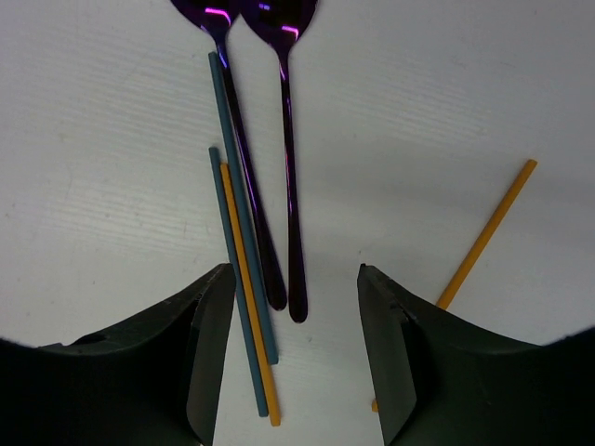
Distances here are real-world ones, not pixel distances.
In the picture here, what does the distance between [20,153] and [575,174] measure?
0.972 feet

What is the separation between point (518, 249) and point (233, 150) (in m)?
0.169

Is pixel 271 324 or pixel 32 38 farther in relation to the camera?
pixel 271 324

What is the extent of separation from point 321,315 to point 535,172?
0.143m

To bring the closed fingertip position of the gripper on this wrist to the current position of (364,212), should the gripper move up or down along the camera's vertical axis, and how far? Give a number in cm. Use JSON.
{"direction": "up", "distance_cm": 2.6}

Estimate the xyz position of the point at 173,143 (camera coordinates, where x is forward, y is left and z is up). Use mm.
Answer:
(191, 63, 41)

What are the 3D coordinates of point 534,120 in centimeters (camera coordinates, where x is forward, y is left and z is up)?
(18.2, -12.1, 5.1)

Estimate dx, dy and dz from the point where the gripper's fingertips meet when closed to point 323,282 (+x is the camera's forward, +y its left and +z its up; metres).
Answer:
(0.070, -0.017, -0.016)

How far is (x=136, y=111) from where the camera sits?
0.185 metres

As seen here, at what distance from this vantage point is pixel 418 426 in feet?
0.239

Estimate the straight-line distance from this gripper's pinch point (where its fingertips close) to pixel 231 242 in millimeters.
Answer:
70

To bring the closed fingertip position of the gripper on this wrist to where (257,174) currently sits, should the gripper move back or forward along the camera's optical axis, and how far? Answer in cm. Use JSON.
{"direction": "forward", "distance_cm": 4.7}

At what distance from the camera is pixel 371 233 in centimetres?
20.6

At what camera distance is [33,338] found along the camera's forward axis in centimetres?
23.9

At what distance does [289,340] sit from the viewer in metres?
0.234

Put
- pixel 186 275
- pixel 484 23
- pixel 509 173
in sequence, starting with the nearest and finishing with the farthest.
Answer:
pixel 484 23 → pixel 509 173 → pixel 186 275

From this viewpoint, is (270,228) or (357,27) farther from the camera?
(270,228)

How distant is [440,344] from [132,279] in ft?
0.652

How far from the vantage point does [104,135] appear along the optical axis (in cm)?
19.0

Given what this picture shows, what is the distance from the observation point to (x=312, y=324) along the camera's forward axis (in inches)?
9.04

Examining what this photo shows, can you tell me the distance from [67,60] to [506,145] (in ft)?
0.736

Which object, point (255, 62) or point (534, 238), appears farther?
point (534, 238)

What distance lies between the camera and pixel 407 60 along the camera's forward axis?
0.571 feet

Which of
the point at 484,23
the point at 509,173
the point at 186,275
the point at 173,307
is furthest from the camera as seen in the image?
the point at 186,275

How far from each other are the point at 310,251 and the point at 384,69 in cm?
10.3

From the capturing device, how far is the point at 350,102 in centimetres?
18.2

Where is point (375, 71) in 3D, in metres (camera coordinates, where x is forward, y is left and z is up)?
(0.176, -0.039, 0.073)
